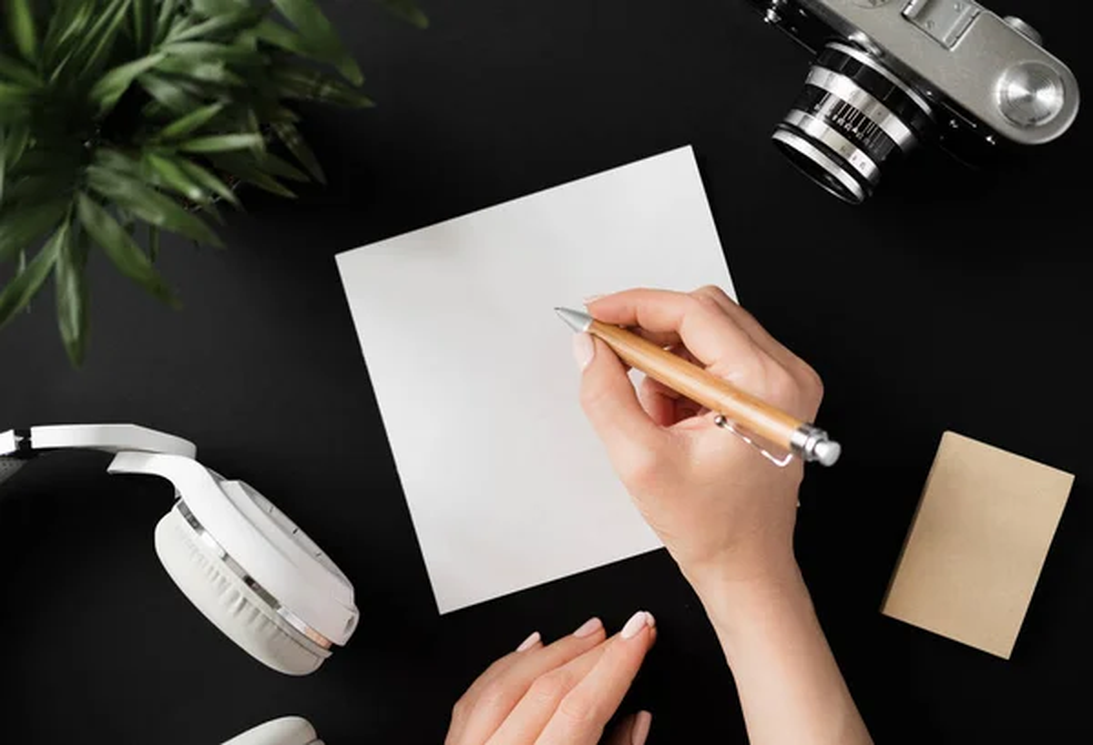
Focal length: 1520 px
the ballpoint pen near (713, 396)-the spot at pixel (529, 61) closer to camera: the ballpoint pen near (713, 396)
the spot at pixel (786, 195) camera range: 0.72 metres
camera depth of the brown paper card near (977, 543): 0.71 metres
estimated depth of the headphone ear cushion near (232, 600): 0.65 metres
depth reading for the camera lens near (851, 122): 0.66 metres
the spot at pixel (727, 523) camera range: 0.64 metres
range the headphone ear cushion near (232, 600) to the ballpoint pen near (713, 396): 0.22 metres
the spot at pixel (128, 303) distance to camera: 0.72 metres
